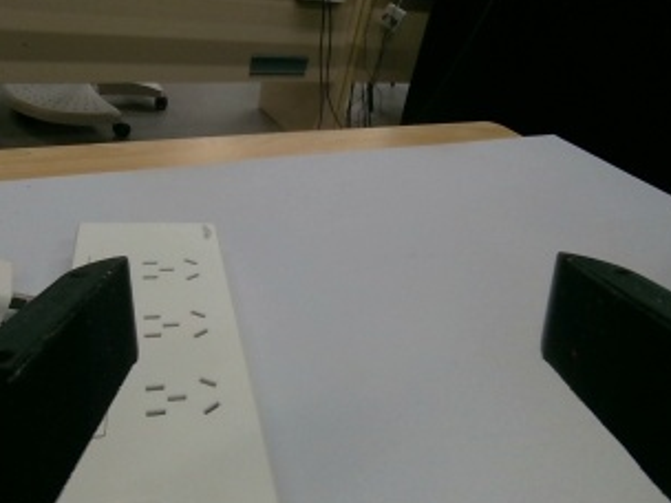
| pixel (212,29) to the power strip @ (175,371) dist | 141.4cm |
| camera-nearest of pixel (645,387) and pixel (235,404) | Pixel (645,387) |
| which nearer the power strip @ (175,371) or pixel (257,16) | The power strip @ (175,371) |
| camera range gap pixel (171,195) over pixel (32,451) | 31.7cm |
